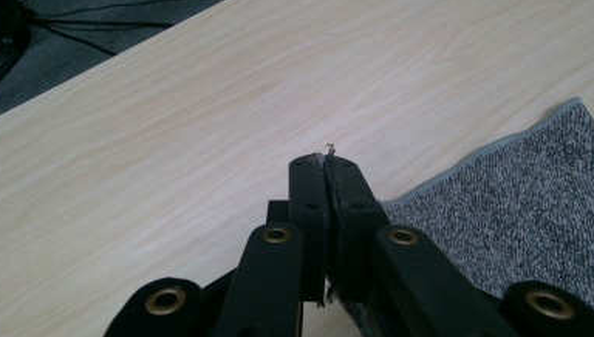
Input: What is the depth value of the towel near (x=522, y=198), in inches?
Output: 7.8in.
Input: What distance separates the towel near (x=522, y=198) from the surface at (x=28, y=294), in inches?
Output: 12.5in.
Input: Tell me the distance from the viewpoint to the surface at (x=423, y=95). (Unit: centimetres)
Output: 24.5cm.
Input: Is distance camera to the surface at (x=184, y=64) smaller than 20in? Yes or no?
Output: Yes.
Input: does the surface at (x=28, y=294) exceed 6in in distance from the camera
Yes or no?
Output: Yes.
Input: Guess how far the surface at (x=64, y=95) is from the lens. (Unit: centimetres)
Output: 28.7cm.
